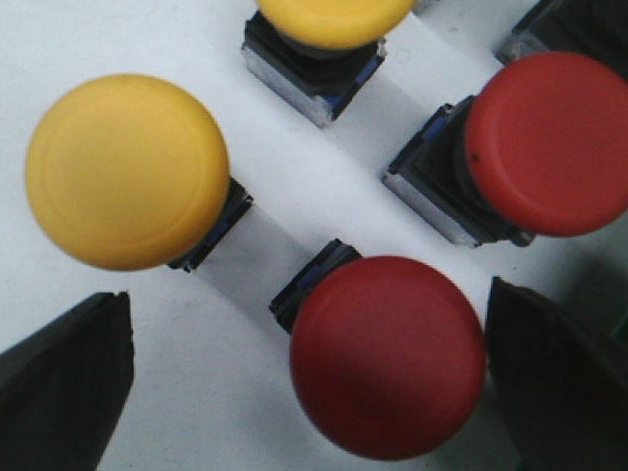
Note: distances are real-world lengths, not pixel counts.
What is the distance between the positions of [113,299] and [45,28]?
0.391 feet

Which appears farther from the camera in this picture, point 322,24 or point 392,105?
point 392,105

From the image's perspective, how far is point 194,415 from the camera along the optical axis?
6.90 inches

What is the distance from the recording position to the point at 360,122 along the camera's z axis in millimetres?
183

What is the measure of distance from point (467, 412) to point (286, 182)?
9.7 cm

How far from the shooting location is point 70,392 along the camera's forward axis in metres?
0.084

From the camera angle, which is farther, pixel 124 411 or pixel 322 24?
pixel 124 411

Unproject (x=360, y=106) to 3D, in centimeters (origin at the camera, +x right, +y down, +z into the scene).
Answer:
(1.6, -4.4, 18.3)

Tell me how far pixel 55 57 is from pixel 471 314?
0.151 m

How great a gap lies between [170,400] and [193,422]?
0.033 ft

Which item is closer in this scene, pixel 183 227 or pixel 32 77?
pixel 183 227

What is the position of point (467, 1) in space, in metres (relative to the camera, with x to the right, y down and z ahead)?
(0.054, -0.082, 0.188)

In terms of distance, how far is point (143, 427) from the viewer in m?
0.174

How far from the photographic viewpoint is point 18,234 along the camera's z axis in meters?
0.172

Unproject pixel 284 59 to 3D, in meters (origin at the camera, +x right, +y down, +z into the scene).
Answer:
(-0.008, -0.048, 0.147)

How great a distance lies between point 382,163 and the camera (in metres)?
0.183

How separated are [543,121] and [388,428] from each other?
0.068 meters

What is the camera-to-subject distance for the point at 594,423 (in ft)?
0.254

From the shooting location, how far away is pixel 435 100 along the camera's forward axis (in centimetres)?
18.5

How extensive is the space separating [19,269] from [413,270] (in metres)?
0.129

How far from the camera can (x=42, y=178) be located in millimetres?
101
